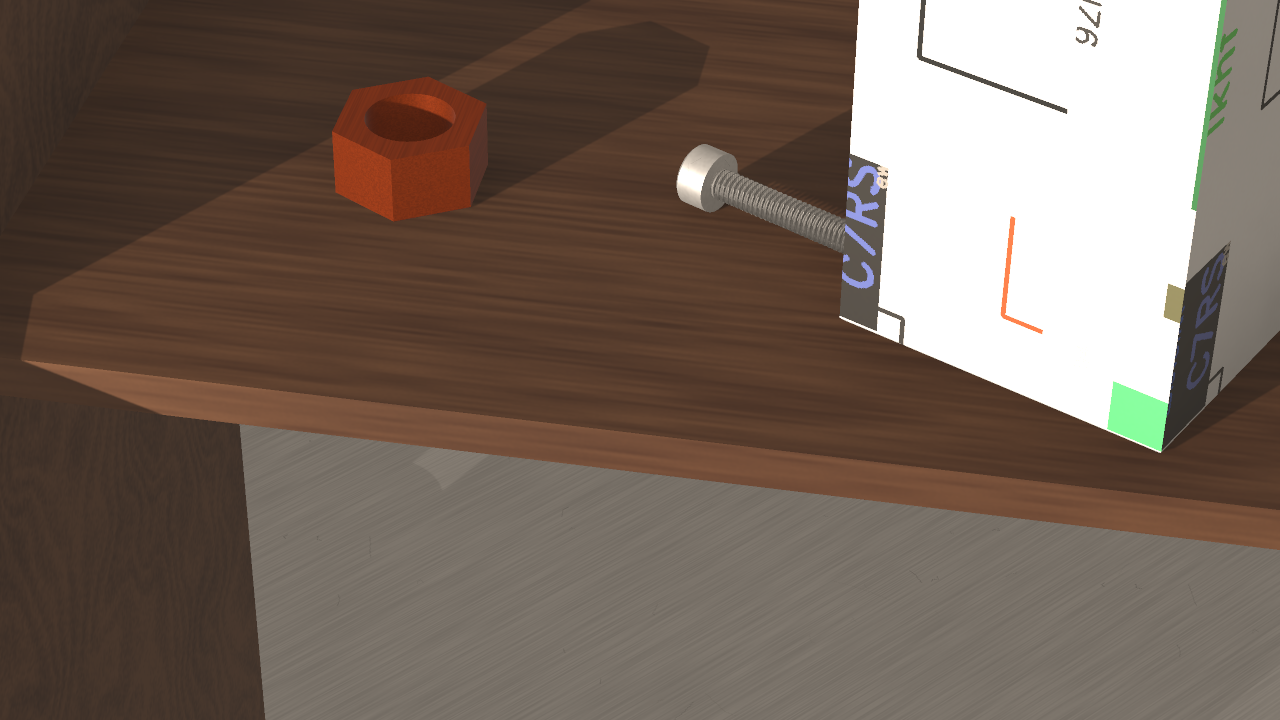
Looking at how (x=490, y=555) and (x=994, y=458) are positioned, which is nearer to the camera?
(x=994, y=458)

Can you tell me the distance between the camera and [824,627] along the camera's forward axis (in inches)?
34.19

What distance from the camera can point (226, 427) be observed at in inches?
27.73

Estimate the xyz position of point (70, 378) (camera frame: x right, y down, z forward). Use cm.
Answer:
(-9.8, 0.3, 51.1)

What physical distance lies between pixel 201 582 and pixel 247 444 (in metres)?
0.24

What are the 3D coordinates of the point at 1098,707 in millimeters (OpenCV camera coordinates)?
(130, 98, 842)

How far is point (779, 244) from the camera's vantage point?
54.1 cm

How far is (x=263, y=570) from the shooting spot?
88.6 cm

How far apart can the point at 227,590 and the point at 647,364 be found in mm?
240

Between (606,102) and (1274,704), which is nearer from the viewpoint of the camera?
(606,102)

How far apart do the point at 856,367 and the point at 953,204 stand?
0.117 ft

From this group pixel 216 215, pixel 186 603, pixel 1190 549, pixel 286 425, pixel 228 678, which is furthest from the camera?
pixel 1190 549

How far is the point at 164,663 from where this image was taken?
67.6 cm

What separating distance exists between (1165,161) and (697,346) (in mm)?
94

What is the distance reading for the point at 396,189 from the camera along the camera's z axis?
54.1cm

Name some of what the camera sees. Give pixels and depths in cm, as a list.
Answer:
- nut (410, 148): 54.0 cm

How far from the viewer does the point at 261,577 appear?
88.4 centimetres

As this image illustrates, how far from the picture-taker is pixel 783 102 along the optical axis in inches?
22.86
